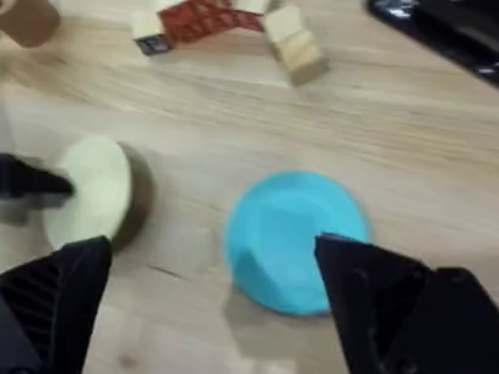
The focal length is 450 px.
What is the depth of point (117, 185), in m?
0.406
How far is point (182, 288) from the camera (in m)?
0.388
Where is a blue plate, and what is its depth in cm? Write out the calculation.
Pixel: (285, 239)
Endpoints: (255, 302), (328, 178)
Size in pixels = sqrt((328 - 255)^2 + (302 - 178)^2) = 144 px
Actual size: about 11.6 cm
Distance = focal length * actual size / size in pixels = 450 * 11.6 / 144 = 36.2 cm
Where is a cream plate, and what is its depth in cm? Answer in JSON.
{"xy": [97, 190], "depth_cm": 41.4}
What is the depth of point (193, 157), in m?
0.409
